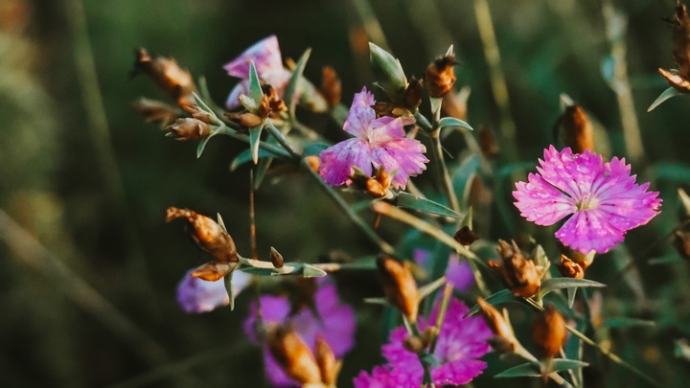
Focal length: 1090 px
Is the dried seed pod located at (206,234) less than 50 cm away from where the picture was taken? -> yes
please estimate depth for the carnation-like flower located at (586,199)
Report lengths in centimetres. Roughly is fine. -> 20 cm
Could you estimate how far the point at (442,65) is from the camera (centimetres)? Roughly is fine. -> 19 cm
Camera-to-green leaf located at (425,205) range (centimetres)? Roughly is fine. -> 19 cm
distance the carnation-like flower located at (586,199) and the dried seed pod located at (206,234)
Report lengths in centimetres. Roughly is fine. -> 7 cm
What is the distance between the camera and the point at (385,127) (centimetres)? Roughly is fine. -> 19 cm
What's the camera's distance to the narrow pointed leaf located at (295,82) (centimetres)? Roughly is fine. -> 21 cm
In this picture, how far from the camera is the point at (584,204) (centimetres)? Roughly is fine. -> 20 cm
